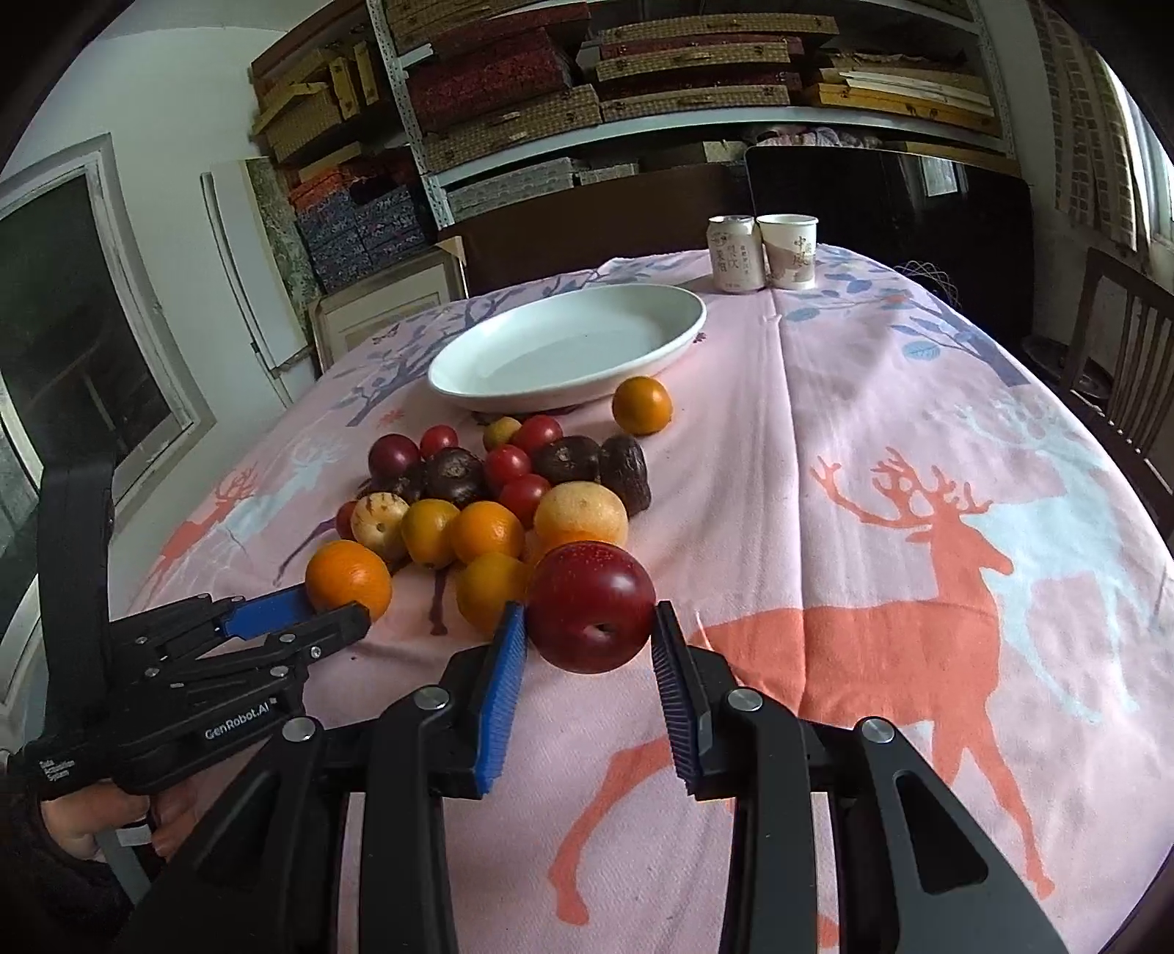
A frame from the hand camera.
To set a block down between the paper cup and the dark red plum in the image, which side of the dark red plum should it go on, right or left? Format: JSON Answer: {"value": "right"}
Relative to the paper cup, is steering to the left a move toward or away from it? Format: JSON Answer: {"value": "away from"}
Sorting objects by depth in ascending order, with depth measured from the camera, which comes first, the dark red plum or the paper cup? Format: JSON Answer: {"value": "the dark red plum"}
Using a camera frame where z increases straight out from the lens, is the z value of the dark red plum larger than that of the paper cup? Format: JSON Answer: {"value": "no"}
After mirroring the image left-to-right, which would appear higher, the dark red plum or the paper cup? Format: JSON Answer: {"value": "the paper cup"}
